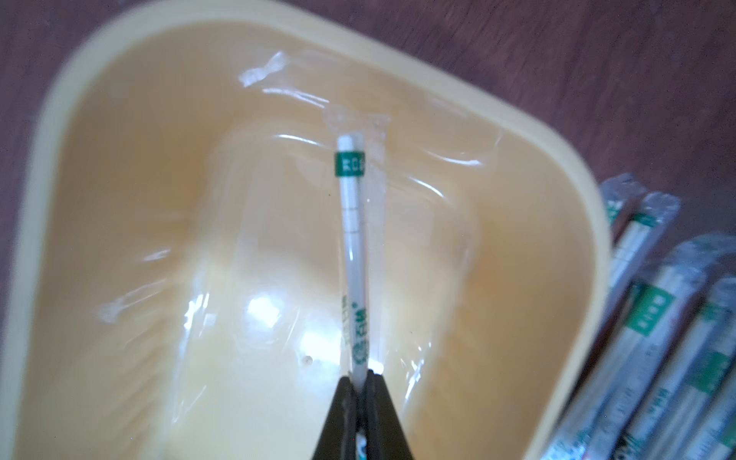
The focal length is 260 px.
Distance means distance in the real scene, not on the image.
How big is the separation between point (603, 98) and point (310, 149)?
159mm

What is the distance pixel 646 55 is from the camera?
13.7 cm

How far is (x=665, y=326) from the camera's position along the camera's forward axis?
0.503 feet

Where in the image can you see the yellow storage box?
(601, 278)

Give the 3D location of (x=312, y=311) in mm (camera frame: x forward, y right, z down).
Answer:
(140, -27, 40)

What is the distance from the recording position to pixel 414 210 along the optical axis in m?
0.14

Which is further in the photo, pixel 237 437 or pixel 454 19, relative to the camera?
pixel 237 437

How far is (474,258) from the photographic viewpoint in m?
0.14

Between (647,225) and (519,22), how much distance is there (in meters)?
0.13

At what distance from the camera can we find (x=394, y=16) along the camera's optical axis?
0.12m

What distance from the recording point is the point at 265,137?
4.87 inches

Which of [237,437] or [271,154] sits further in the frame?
[237,437]

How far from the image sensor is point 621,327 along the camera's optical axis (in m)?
0.16

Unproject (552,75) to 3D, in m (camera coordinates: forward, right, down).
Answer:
(0.134, 0.098, -0.077)

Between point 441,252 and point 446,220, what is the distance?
17 mm

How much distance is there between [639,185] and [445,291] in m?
0.13

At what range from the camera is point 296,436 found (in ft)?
0.50
